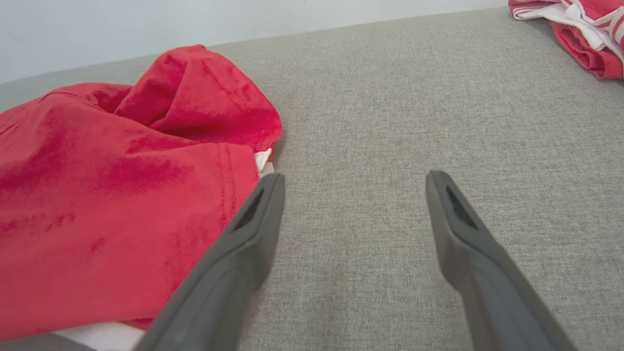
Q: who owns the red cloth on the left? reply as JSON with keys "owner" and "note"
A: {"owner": null, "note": "can't tell who owns it from a photo"}
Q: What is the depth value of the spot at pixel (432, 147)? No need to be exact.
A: The depth is 20 cm.
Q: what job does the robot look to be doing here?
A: It looks like it's handling red cloth items on a grey surface, maybe to fold or sort them.
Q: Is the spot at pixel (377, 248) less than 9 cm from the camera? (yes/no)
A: No.
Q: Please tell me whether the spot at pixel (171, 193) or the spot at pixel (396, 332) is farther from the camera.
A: My answer is the spot at pixel (171, 193).
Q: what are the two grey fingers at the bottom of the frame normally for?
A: gripping and picking up objects
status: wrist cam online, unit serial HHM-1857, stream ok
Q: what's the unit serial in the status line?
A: The unit serial is HHM-1857.
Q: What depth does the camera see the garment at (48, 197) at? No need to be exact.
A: Around 21 cm.
